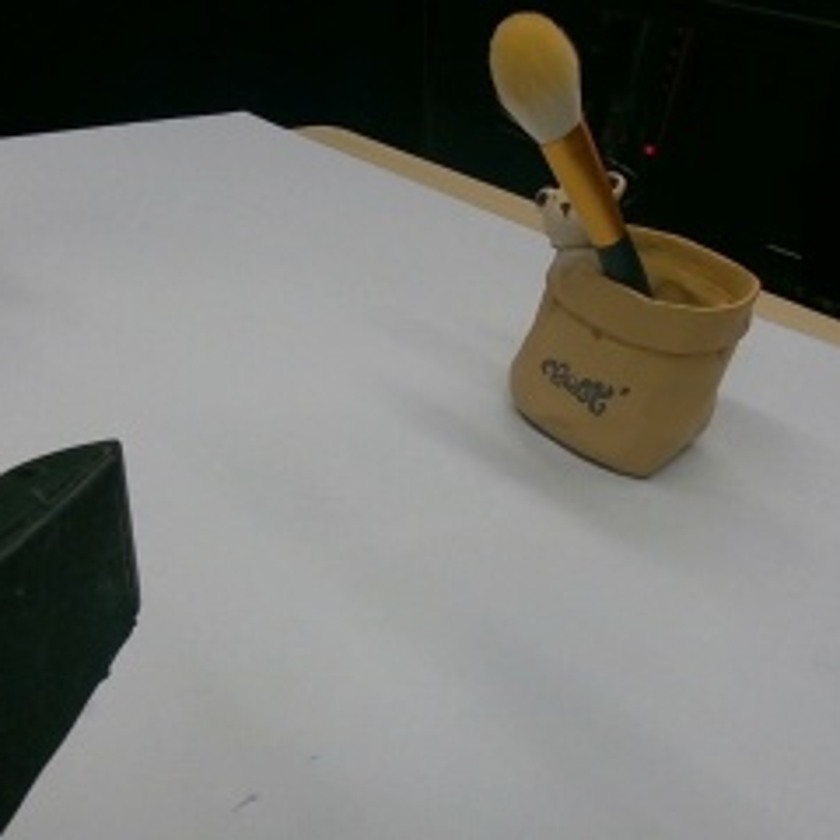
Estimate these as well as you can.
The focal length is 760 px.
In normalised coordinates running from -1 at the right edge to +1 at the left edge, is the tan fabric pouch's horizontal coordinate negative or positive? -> negative
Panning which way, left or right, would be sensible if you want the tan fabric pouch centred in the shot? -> right
